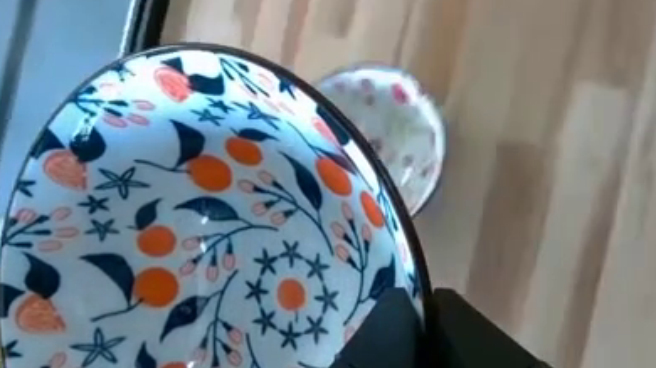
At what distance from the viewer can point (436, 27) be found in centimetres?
42.3

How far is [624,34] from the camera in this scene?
36.8cm

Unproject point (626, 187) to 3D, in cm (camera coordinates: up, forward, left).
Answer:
(-0.2, 35.2, -20.2)

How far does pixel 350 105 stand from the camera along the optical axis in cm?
41.1

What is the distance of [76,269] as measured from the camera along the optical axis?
5.92 inches

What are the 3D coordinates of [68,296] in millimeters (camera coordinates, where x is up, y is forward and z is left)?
(-30, 149, 69)

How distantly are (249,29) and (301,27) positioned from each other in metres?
0.050

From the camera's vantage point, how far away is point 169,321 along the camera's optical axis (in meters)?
0.152

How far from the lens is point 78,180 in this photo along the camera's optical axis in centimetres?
14.5

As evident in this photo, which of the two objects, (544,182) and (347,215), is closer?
(347,215)

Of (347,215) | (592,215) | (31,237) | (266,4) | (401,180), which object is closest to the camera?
(347,215)

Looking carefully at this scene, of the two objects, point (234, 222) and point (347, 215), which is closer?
point (347, 215)

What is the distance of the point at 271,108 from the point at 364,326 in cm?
5.4

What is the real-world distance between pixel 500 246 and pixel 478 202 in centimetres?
3.6

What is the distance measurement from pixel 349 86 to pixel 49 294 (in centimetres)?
28.1

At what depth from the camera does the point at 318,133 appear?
11.2cm

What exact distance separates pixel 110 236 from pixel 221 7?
0.395 meters

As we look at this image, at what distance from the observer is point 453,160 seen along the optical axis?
1.320ft

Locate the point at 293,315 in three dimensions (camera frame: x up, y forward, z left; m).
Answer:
(-0.034, 0.140, 0.009)

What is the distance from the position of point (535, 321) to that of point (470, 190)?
0.342 ft

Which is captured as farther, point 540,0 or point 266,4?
point 266,4

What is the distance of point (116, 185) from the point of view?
146 millimetres

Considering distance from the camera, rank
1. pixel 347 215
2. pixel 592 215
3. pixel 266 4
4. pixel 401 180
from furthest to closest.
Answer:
pixel 266 4 > pixel 401 180 > pixel 592 215 > pixel 347 215
